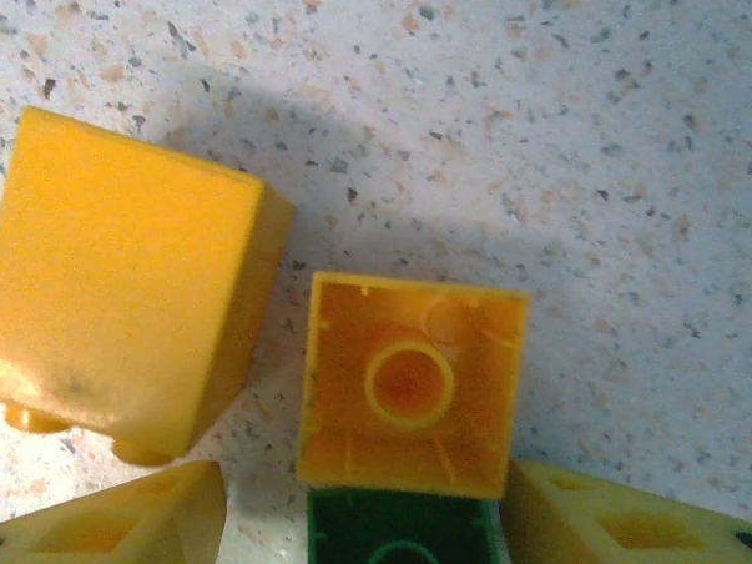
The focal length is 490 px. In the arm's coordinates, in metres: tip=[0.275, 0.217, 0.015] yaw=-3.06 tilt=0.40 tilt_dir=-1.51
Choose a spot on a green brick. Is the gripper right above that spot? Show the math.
Green brick: pixel (440, 529)
Spot straight below the gripper: (362, 485)
Error right in the image ≈ 0.014 m
Error up in the image ≈ -0.004 m
Image right, in the arm's axes = (cos(yaw), sin(yaw)) = (cos(-3.06), sin(-3.06)) = (-0.997, -0.082)
Image up, in the arm's axes = (-sin(yaw), cos(yaw)) = (0.082, -0.997)
Move = error right × image right + error up × image up = 0.014 × (-0.997, -0.082) + (-0.004) × (0.082, -0.997) = (-0.014, 0.003) m
Goal = tip + move = (0.275, 0.217) + (-0.014, 0.003) = (0.261, 0.220) m
Distance to move = √((-0.014)² + 0.003²) = 0.014 m
Lined up (within 0.02 m)? 0.014 < 0.02, so yes
